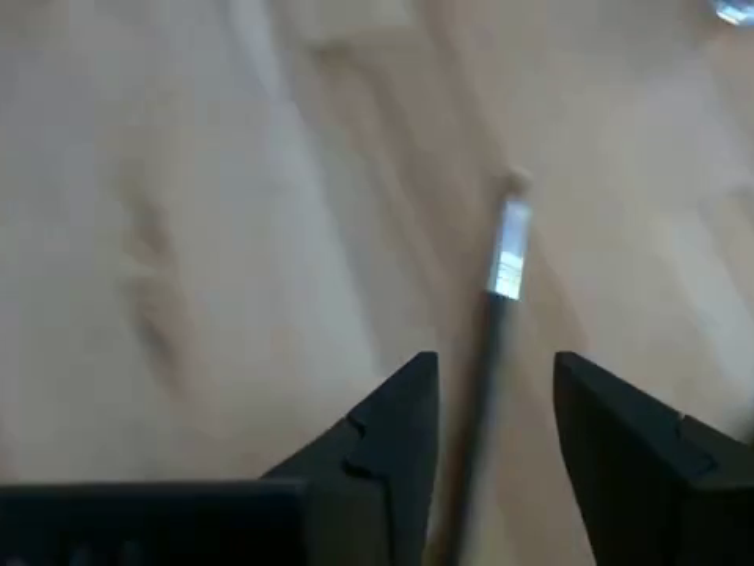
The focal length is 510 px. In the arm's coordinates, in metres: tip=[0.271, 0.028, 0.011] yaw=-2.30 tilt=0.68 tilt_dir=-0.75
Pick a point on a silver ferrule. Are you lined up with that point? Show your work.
Silver ferrule: pixel (505, 271)
Going straight down, the gripper lands at: (494, 386)
Error right in the picture: about 0.003 m
Error up in the picture: about 0.032 m
Picture right, in the arm's axes = (cos(yaw), sin(yaw)) = (cos(-2.30), sin(-2.30)) = (-0.666, -0.746)
Picture up, in the arm's axes = (-sin(yaw), cos(yaw)) = (0.746, -0.666)
Move = error right * picture right + error up * picture up = 0.003 * (-0.666, -0.746) + 0.032 * (0.746, -0.666) = (0.022, -0.024) m
New position = tip + move = (0.271, 0.028) + (0.022, -0.024) = (0.293, 0.004) m
Length of the move = sqrt(0.022^2 + (-0.024)^2) = 0.033 m
Lined up (within 0.02 m)? 0.033 >= 0.02, so no
